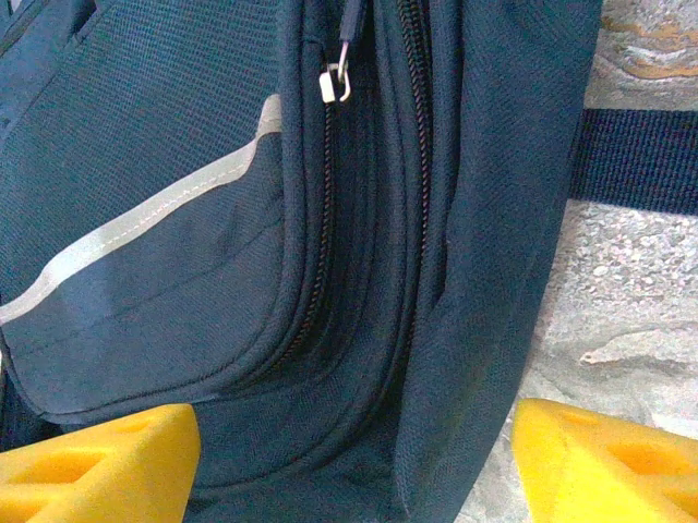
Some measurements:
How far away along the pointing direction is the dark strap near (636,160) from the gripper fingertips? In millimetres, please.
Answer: 39 millimetres
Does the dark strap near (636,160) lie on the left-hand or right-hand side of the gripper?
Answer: Right
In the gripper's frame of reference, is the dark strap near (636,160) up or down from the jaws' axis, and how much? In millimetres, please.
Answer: Up by 49 millimetres
